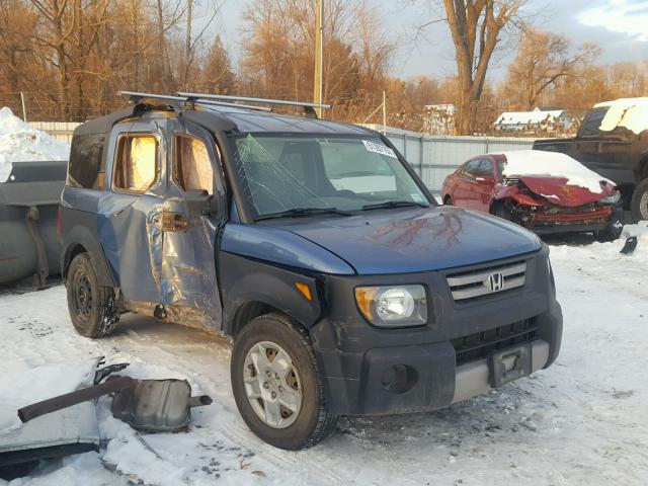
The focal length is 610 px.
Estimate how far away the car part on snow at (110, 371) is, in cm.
428.5
